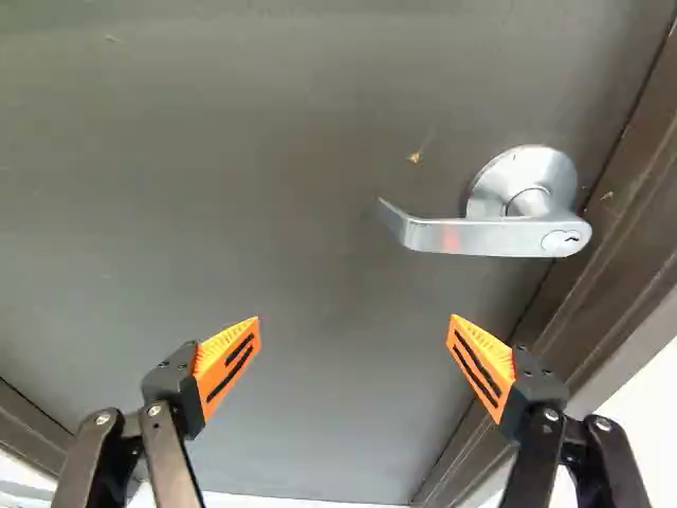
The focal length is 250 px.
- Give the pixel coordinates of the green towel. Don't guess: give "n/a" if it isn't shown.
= n/a
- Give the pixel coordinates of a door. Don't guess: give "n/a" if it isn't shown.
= (x=264, y=212)
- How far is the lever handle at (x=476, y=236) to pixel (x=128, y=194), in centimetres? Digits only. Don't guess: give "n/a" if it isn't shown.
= 30.3
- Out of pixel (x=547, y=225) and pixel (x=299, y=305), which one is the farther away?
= pixel (x=299, y=305)
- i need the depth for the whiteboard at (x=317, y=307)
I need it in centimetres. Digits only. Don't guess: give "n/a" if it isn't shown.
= n/a
